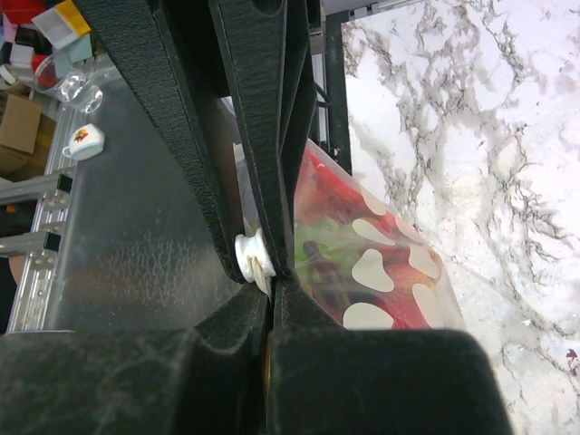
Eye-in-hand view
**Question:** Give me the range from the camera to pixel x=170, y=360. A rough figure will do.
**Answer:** roughly 3 cm

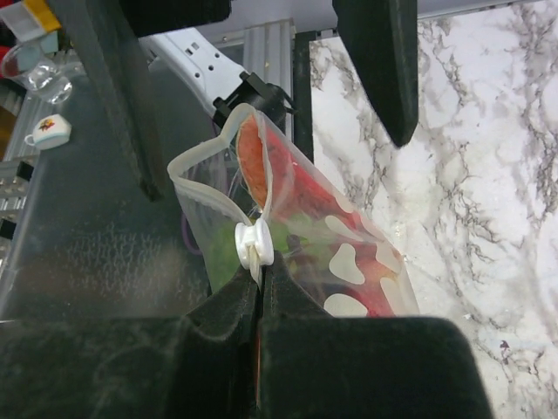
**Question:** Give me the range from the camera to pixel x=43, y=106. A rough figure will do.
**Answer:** roughly 71 cm

